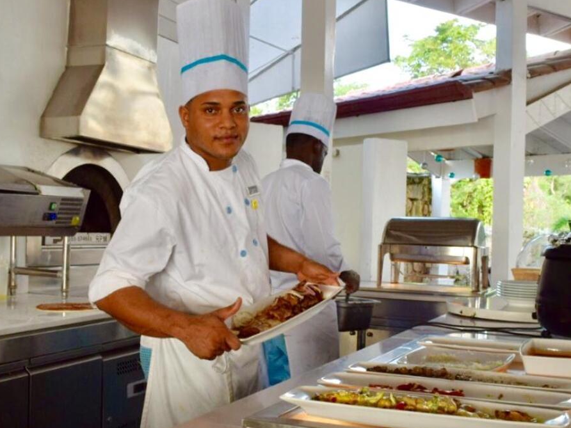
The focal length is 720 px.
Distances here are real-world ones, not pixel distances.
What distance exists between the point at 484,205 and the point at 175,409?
20.2 m

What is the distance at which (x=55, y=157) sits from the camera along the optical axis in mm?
4341

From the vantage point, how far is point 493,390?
1.58 m

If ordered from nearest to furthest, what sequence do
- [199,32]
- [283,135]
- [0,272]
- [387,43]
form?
1. [199,32]
2. [0,272]
3. [283,135]
4. [387,43]

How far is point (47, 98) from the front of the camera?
169 inches

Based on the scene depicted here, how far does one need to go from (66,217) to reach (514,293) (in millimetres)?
2414

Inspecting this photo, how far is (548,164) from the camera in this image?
979cm

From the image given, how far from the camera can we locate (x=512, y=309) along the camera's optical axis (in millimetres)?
3265

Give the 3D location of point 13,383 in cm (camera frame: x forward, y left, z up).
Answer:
(291, 111, -69)

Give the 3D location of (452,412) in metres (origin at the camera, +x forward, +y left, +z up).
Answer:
(1.37, -0.32, -0.38)

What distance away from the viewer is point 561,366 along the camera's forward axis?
1.83 metres

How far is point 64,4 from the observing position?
14.5 feet

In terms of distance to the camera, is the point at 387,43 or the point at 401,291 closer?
the point at 401,291

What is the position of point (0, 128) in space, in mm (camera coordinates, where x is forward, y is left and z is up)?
(3989, 1575, 473)

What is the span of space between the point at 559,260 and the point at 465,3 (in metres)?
6.13

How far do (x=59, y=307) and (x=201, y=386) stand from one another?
167 centimetres

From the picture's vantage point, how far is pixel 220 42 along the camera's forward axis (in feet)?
7.31

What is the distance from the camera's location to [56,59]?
437 centimetres

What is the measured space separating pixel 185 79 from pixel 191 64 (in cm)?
5

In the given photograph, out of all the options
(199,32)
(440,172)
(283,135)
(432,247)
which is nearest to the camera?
(199,32)

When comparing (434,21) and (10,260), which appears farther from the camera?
(434,21)

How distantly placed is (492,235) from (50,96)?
4734mm
